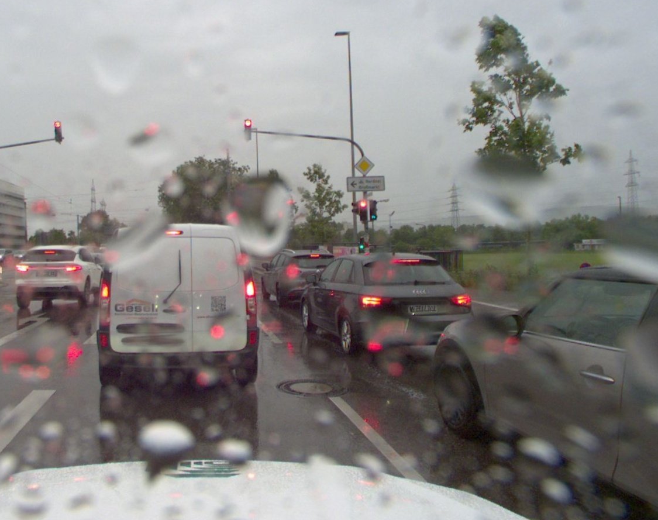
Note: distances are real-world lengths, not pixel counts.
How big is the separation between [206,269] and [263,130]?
18.5m

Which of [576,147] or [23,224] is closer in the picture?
[23,224]

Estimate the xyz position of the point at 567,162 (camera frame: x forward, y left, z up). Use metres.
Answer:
(17.34, -6.08, 2.59)

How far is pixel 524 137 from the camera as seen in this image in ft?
59.1

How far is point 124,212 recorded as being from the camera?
5.56 metres

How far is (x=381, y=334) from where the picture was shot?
25.2ft

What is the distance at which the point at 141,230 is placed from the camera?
5641mm

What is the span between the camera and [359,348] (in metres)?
7.79

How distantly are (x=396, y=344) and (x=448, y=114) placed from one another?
17441 millimetres

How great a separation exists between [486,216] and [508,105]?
19.3 ft

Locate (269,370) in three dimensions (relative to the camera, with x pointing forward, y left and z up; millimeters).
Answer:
(5924, 647, -1130)

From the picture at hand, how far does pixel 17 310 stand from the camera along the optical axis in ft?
42.1

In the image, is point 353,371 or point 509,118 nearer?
point 353,371

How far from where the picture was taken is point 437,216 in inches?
949

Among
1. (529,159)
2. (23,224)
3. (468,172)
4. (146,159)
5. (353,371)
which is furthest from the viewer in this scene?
(468,172)

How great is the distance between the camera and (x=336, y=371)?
7.67 metres

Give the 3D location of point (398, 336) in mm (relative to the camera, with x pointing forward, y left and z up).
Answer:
(7727, -781, -962)

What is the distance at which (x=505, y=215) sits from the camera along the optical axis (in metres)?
23.8

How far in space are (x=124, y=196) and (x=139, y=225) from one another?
342 millimetres

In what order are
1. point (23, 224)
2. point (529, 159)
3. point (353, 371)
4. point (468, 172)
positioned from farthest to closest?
point (468, 172), point (529, 159), point (23, 224), point (353, 371)

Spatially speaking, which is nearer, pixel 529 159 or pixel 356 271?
pixel 356 271

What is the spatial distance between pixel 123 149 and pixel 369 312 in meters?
3.84

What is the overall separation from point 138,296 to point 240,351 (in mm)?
1192
